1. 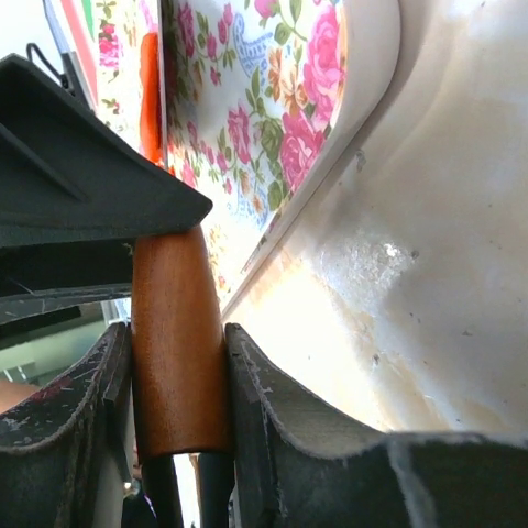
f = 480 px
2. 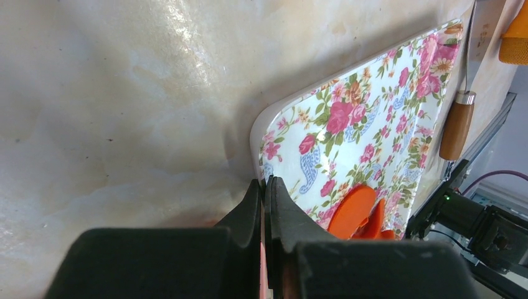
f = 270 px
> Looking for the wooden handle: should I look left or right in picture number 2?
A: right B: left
A
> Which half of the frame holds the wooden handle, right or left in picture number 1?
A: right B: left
B
